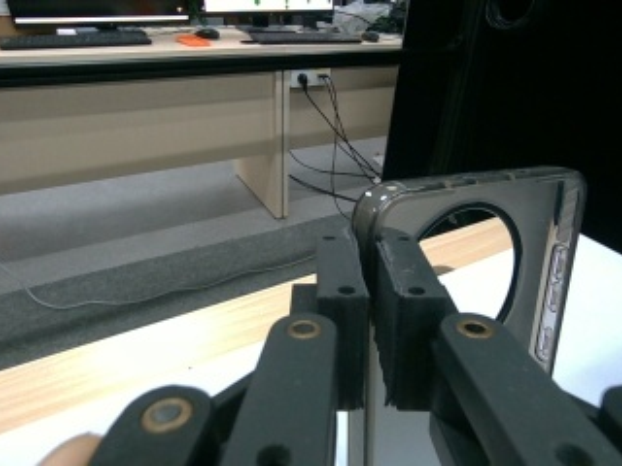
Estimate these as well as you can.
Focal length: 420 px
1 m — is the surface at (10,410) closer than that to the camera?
Yes.

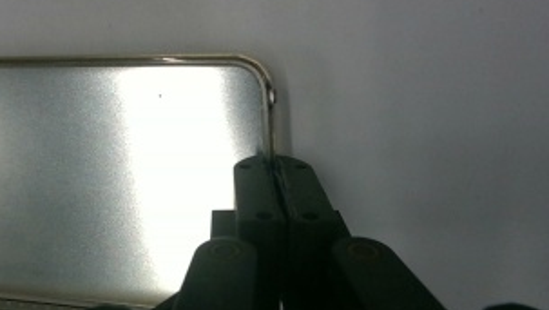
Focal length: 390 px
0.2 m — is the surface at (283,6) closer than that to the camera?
Yes.

